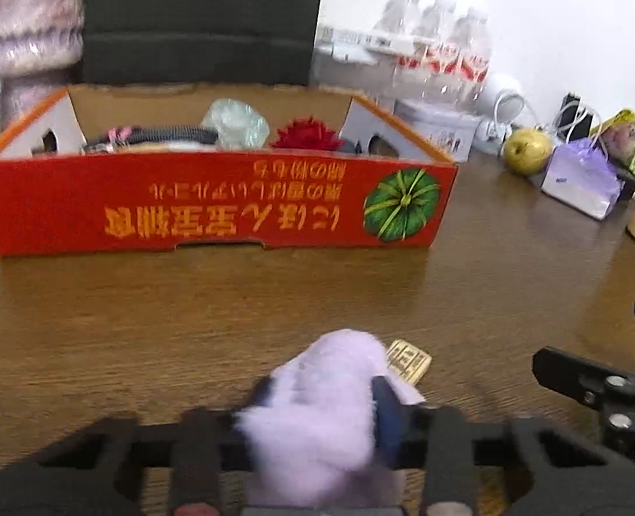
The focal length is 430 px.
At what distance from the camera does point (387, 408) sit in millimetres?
112

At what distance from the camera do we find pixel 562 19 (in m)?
0.613

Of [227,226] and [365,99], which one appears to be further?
[365,99]

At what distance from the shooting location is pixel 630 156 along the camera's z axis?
0.704m

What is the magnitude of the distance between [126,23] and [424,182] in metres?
0.347

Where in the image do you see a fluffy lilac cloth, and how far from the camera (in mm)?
[321, 406], 114 mm

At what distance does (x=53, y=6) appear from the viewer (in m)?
0.327

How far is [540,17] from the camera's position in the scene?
0.603m

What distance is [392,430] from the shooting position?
0.102 metres

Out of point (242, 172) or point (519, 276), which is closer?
point (242, 172)

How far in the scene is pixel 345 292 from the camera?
264 millimetres

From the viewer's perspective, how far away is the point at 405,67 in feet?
1.811

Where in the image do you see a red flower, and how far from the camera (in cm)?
(306, 132), 33.0 cm

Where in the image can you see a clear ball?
[234, 120]

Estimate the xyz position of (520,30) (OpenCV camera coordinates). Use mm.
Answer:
(346, -397, 611)

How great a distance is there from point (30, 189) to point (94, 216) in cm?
4.6

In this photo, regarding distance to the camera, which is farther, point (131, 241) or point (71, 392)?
point (131, 241)

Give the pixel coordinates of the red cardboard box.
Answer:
(216, 209)

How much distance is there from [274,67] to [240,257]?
0.880 feet

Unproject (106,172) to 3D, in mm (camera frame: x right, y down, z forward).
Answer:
(-123, -51, 228)

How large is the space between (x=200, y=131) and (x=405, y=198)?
0.173m
